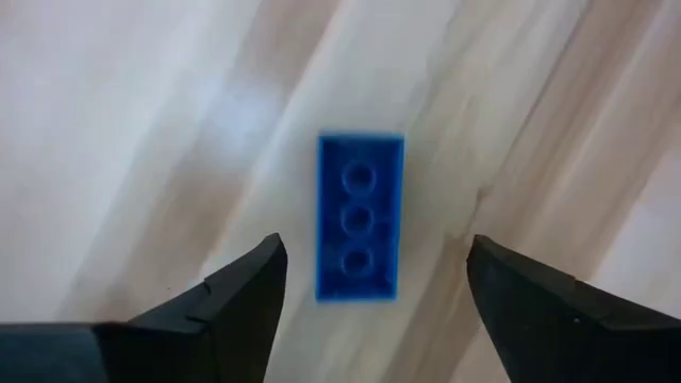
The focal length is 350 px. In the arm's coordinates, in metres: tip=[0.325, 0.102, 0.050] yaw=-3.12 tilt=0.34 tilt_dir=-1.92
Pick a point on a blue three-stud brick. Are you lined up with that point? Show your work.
Blue three-stud brick: at (360, 217)
Going straight down, the gripper lands at: (362, 242)
Error right in the picture: about -0.001 m
Error up in the picture: about 0.009 m
Picture right, in the arm's axes = (cos(yaw), sin(yaw)) = (cos(-3.12), sin(-3.12)) = (-1.000, -0.022)
Picture up, in the arm's axes = (-sin(yaw), cos(yaw)) = (0.022, -1.000)
Move = error right * picture right + error up * picture up = -0.001 * (-1.000, -0.022) + 0.009 * (0.022, -1.000) = (0.001, -0.009) m
Goal = tip + move = (0.325, 0.102) + (0.001, -0.009) = (0.326, 0.093) m
Distance to move = sqrt(0.001^2 + (-0.009)^2) = 0.009 m
Lined up (within 0.02 m)? 0.009 < 0.02, so yes
